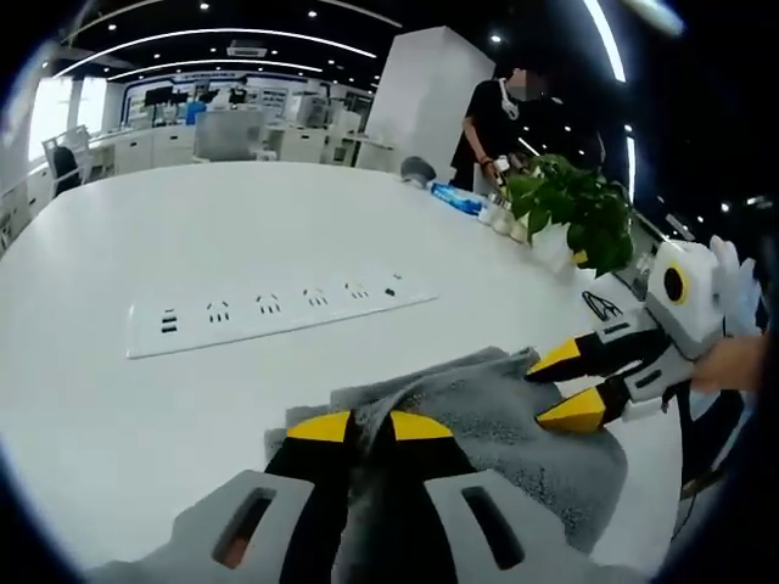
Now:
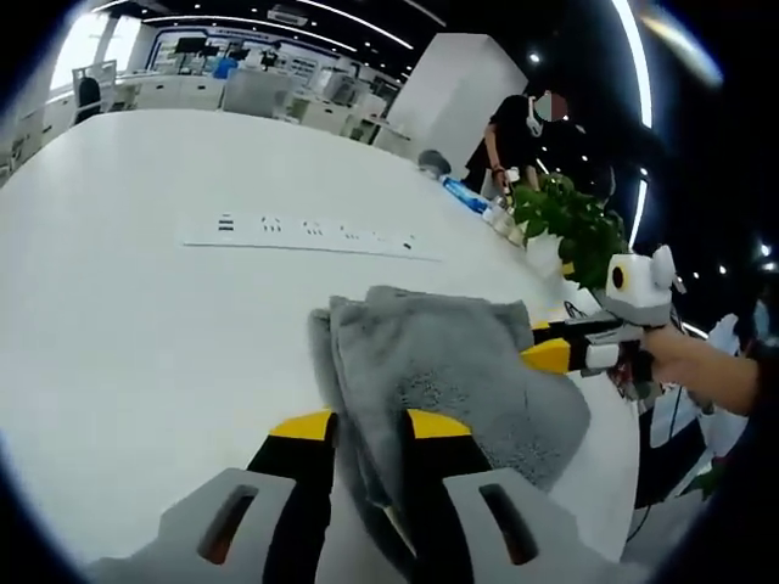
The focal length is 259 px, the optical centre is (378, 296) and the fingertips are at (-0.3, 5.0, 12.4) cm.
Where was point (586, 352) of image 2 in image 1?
[623, 409]
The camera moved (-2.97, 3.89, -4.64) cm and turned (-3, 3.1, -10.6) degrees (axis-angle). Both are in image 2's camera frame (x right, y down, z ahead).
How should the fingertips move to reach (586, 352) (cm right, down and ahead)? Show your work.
Match in image 1: (623, 409)
Lens distortion: too large to triangulate
Estimated depth ≈ 16.8 cm
Right of the camera ≈ 18.1 cm
Down from the camera ≈ 4.8 cm
From the fingertips = (right, down, depth) - fingertips = (18.1, 4.8, 16.8) - (-0.3, 5.0, 12.4) = (18.4, -0.2, 4.4) cm
Between the fingers? no
